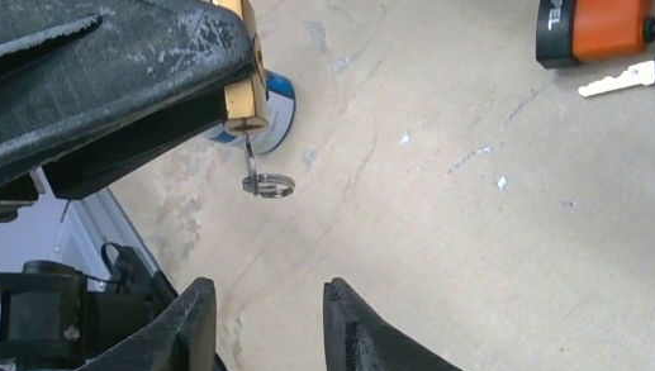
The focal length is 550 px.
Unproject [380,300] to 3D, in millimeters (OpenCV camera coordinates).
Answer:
(32, 70, 335)

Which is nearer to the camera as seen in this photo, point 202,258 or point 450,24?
point 450,24

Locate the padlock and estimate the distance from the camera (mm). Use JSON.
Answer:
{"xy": [245, 105], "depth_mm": 134}

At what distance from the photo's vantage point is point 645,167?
25.2 centimetres

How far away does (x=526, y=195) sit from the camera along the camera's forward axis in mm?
286

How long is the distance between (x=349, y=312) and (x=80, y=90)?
78 millimetres

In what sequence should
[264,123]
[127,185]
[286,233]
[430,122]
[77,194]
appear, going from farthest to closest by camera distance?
[127,185] → [286,233] → [430,122] → [77,194] → [264,123]

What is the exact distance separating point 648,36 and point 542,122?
5.7cm

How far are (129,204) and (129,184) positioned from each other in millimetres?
25

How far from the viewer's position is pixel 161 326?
10.2 centimetres

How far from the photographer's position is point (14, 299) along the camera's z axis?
397mm

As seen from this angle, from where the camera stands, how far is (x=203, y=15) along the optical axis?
0.126 m

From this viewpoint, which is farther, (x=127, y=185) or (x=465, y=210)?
(x=127, y=185)

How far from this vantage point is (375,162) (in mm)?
360

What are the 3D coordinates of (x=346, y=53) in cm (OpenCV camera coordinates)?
(1.2, -9.1, 39.7)

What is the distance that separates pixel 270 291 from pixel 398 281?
0.118 m

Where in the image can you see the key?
(252,160)

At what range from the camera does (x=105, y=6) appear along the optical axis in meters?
0.125

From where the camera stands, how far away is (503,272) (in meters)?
0.286
